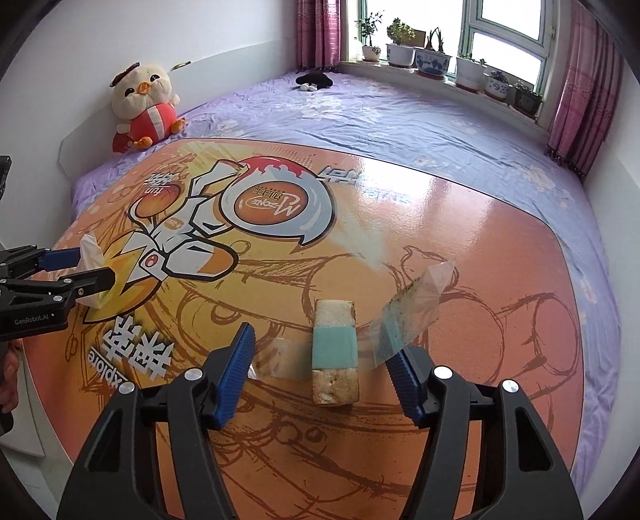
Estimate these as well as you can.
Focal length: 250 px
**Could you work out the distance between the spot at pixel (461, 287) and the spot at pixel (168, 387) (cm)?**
Just about 16 centimeters.

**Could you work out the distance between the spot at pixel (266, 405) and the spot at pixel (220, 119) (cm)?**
Just about 120 centimeters.

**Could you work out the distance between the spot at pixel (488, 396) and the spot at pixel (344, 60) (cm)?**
Just about 202 centimeters.

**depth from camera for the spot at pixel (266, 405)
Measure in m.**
About 0.10 meters.

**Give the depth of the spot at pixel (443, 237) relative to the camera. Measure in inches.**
Around 7 inches.

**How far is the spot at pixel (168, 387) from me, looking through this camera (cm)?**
Approximately 6 centimeters.

